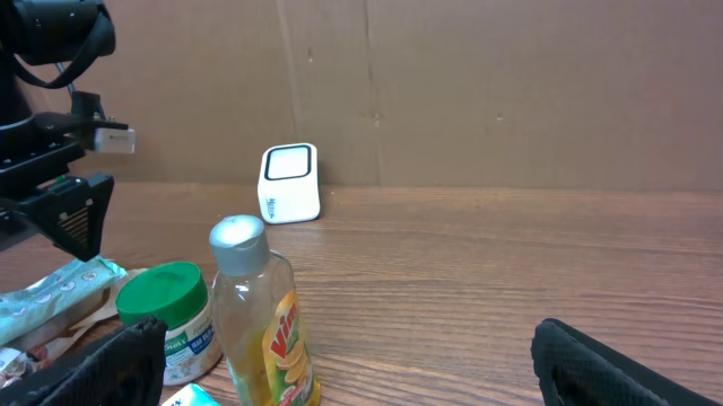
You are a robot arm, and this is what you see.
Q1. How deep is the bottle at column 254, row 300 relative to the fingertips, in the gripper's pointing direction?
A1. 9.7 centimeters

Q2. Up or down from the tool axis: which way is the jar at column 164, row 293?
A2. down

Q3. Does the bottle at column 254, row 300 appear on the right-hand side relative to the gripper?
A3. no

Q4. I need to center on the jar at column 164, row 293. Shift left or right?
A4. left

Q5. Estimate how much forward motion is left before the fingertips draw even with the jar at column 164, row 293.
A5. 16.0 centimeters

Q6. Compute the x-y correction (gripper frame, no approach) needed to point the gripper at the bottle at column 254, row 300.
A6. left by 6.0 centimeters, down by 6.9 centimeters

